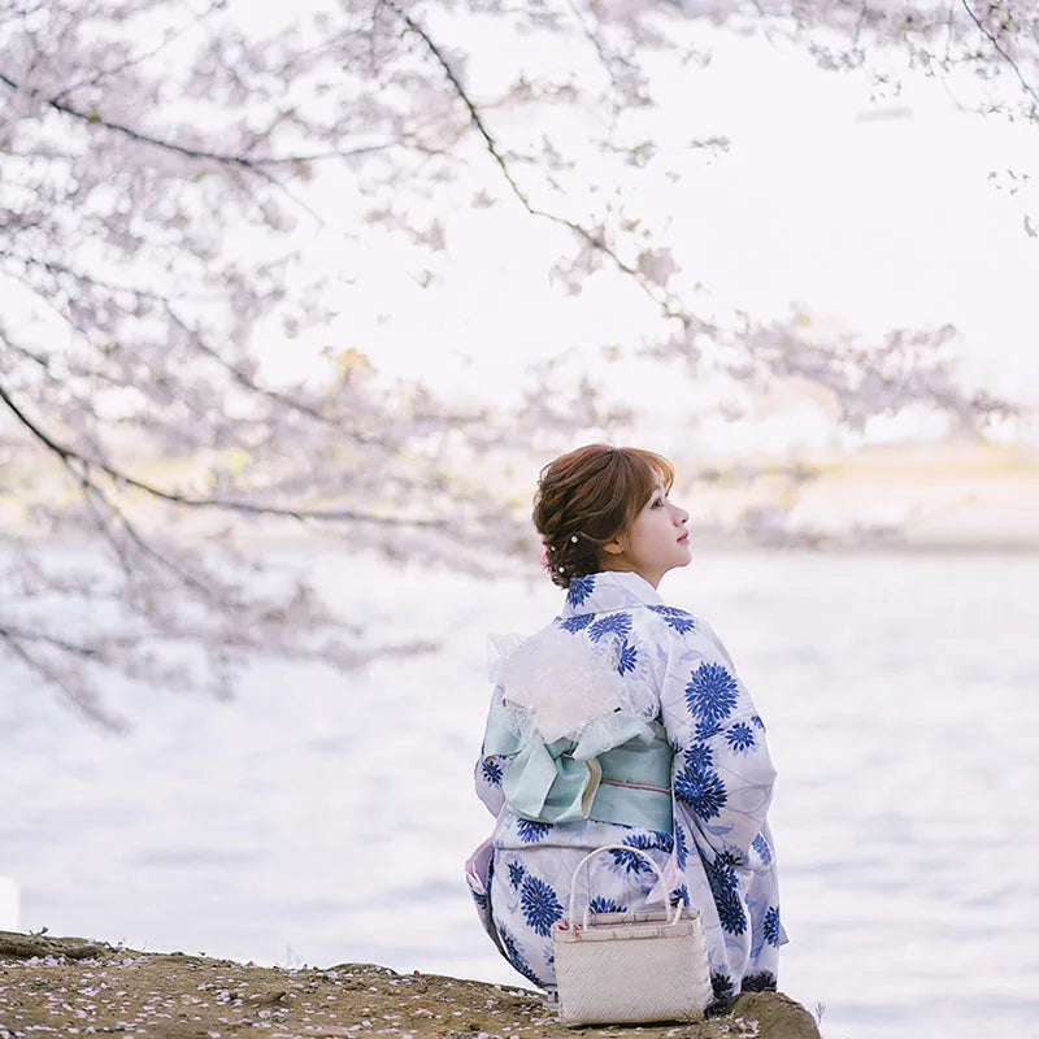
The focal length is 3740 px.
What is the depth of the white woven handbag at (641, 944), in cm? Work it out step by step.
Opposite edges: (631, 846), (631, 1025)
True size ≈ 26.7 cm
Size in pixels = 1025 − 846 = 179 px
Depth = focal length × true size ÷ size in pixels = 3740 × 26.7 ÷ 179 = 557.9 cm
